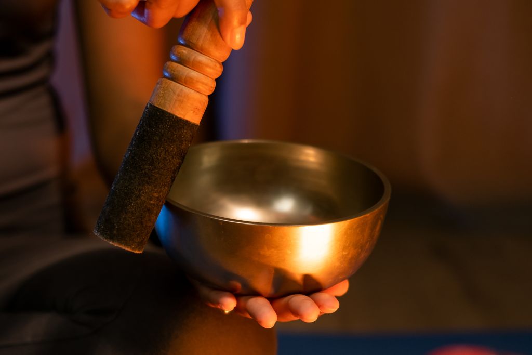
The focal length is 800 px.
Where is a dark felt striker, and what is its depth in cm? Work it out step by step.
Position in the image: (144, 178)
Opposite edges: (116, 245), (172, 114)
Apparent size = √((172 − 116)² + (245 − 114)²) = 142 px
Physical size ≈ 8.4 cm
Depth = focal length × physical size ÷ apparent size = 800 × 8.4 ÷ 142 = 47.3 cm
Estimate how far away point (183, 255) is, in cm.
49.5
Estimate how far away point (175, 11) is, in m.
0.474
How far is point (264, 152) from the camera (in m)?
0.605
